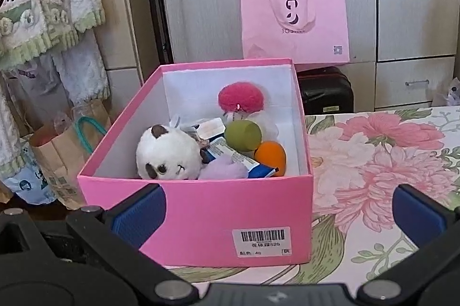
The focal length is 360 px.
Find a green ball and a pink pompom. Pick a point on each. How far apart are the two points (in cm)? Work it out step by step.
Green ball: at (243, 134), depth ≈ 42.8 cm
Pink pompom: at (243, 95), depth ≈ 49.6 cm
Offset in the image plane ≈ 4.9 cm
Depth offset = 49.6 - 42.8 = 6.8 cm
Straight-line distance = √(offset in the image plane² + depth offset²) = √(4.9² + 6.8²) = 8.4 cm
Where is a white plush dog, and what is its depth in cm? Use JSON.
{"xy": [167, 153], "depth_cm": 35.6}
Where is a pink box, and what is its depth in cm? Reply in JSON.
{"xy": [206, 213], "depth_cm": 27.8}
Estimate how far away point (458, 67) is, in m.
1.25
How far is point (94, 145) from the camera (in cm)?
109.9
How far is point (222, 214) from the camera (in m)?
0.28
